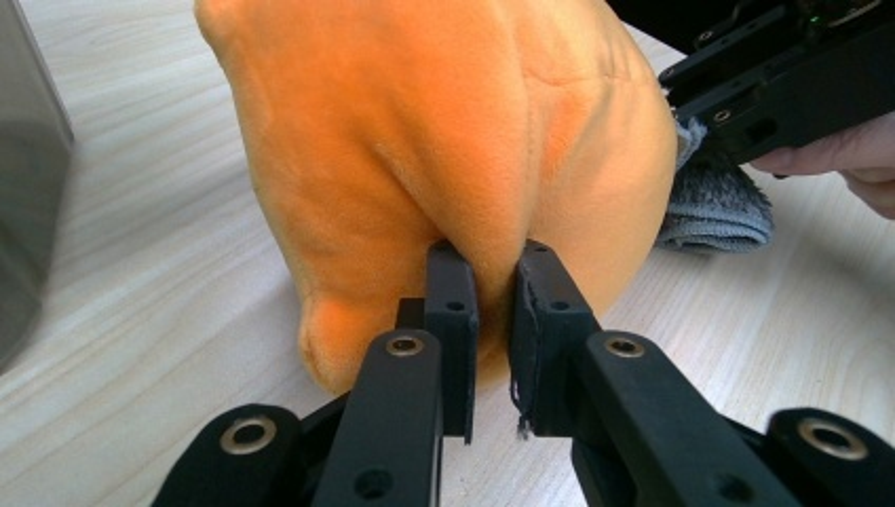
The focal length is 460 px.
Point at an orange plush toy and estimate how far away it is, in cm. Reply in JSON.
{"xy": [444, 138], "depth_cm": 10.0}
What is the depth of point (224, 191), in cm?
18.6
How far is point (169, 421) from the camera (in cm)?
13.2
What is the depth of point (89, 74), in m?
0.21
